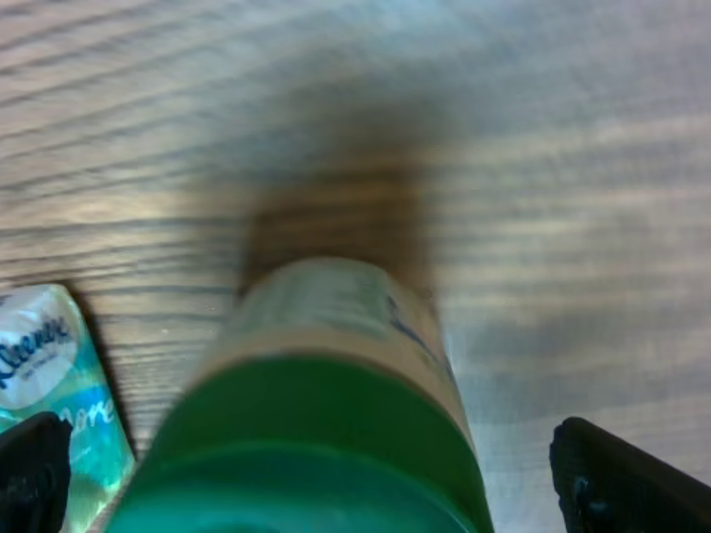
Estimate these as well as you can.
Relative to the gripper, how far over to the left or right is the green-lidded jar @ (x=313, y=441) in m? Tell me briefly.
It's 0.001 meters to the left.
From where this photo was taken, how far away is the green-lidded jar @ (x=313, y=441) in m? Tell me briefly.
0.069 meters.
